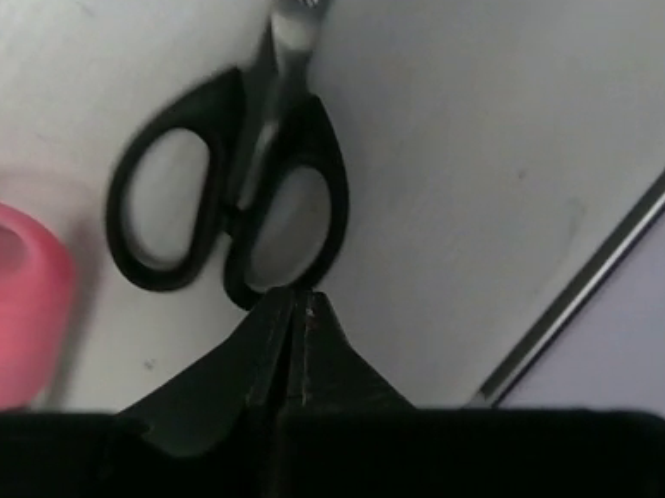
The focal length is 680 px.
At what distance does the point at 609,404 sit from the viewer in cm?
24.8

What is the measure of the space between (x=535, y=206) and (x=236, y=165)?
9.3cm

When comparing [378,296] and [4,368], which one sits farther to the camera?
[378,296]

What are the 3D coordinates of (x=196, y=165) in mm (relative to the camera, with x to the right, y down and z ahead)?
(-36, -22, 177)

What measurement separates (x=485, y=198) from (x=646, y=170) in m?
0.054

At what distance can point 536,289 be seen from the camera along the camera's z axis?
0.221 meters

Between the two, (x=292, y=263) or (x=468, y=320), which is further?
(x=468, y=320)

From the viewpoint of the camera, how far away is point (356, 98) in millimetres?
180

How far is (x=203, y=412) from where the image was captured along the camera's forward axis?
80mm

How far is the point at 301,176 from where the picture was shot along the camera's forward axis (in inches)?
7.28

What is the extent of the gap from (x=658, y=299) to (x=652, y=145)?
2.22 inches

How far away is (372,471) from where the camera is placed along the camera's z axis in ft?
0.109

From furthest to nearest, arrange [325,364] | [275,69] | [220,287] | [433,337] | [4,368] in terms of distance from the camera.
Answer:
[433,337]
[220,287]
[275,69]
[4,368]
[325,364]

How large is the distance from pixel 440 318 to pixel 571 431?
184 millimetres

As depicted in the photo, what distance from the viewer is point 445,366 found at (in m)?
0.226

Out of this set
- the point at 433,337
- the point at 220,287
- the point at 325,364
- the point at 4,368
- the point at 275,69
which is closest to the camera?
the point at 325,364

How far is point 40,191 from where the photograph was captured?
0.172 meters

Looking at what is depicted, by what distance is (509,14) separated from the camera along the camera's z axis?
18.0 cm

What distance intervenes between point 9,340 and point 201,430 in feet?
0.300

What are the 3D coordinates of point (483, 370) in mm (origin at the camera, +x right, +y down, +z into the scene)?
(51, 41, 230)

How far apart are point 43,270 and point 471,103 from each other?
11.9 centimetres

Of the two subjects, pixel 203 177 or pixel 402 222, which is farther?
pixel 402 222

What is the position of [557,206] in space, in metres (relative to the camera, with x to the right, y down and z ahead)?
(0.070, -0.013, 0.209)
